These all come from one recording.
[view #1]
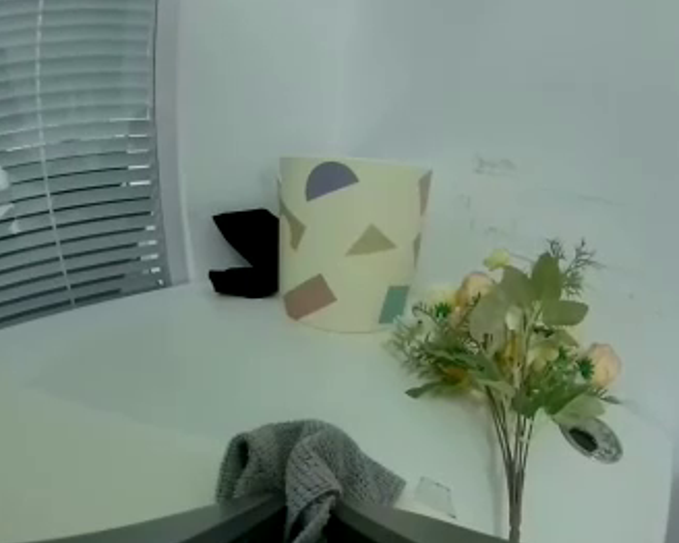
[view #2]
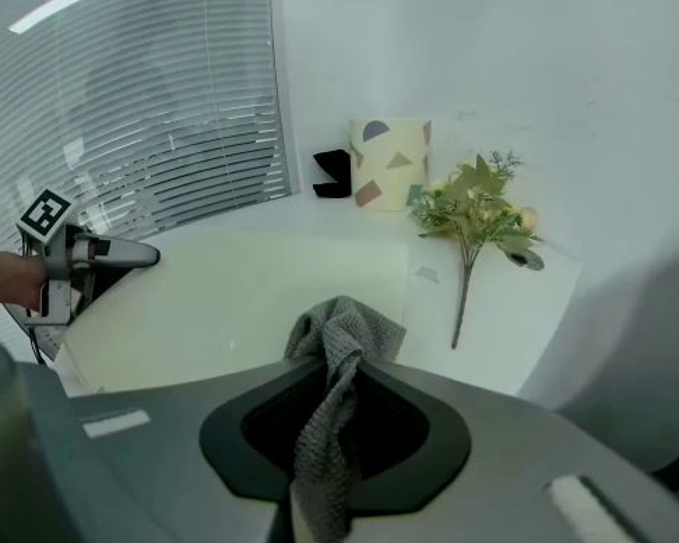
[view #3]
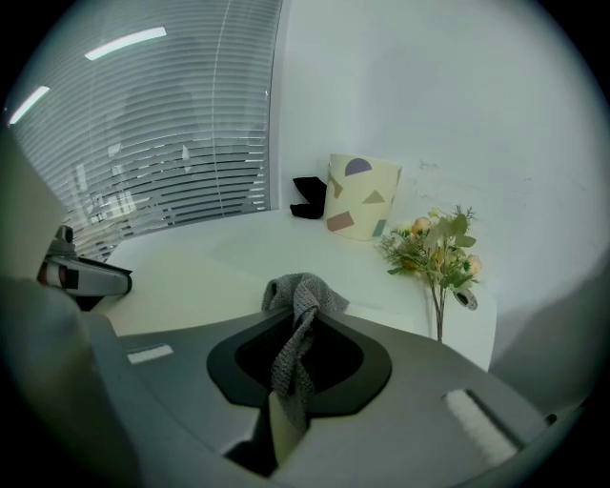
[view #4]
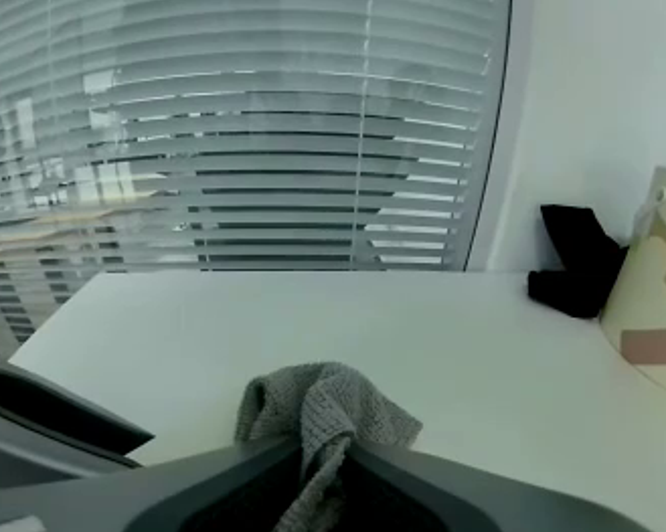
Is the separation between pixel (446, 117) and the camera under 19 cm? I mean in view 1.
No
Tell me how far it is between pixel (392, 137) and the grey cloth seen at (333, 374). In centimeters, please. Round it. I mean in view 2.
That's roughly 39 cm.
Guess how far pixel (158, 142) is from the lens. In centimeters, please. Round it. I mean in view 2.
The camera is 35 cm from pixel (158, 142).
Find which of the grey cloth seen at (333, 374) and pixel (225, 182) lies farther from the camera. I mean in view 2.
Pixel (225, 182) is the more distant one.
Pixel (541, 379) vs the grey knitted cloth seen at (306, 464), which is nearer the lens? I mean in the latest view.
The grey knitted cloth seen at (306, 464) is closer to the camera.
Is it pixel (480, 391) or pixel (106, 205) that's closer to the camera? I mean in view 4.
Pixel (480, 391) is nearer.
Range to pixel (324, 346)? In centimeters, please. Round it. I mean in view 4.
25 cm, roughly.
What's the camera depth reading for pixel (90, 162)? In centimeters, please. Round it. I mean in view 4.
It's 32 cm away.
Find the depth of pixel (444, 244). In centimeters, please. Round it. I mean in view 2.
The depth is 31 cm.
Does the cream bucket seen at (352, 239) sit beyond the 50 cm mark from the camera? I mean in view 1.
No
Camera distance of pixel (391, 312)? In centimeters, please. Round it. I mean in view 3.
Looks like 17 cm.
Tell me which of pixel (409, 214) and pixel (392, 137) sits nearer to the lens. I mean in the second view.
I'd say pixel (392, 137).
